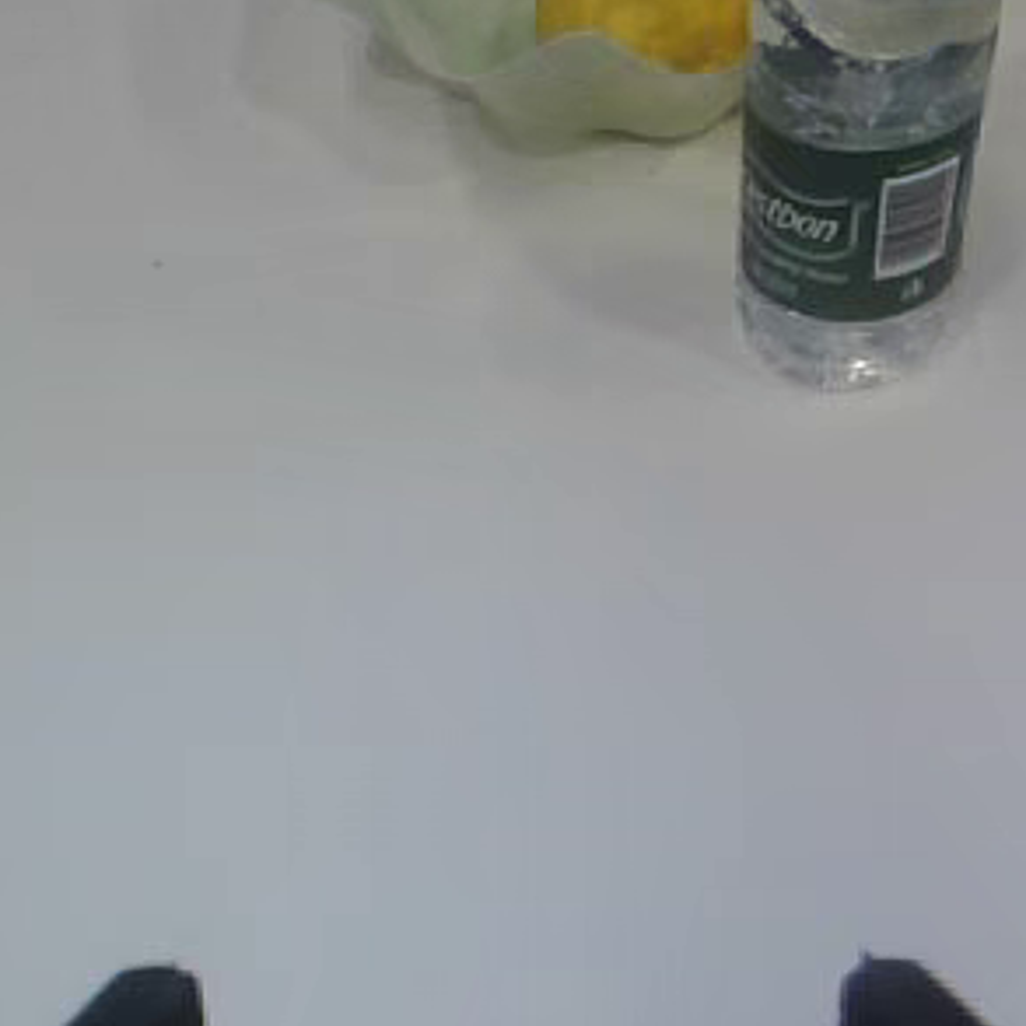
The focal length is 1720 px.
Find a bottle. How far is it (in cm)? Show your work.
Pixel: (866, 113)
Opposite edges: (743, 102), (983, 127)
Span in pixels = √((983 - 743)² + (127 - 102)²) = 241 px
Physical span ≈ 5.8 cm
Depth = focal length · physical span / span in pixels = 1720 · 5.8 / 241 = 41.4 cm
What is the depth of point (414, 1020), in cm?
37.1
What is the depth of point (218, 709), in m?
0.43
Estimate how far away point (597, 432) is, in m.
0.47
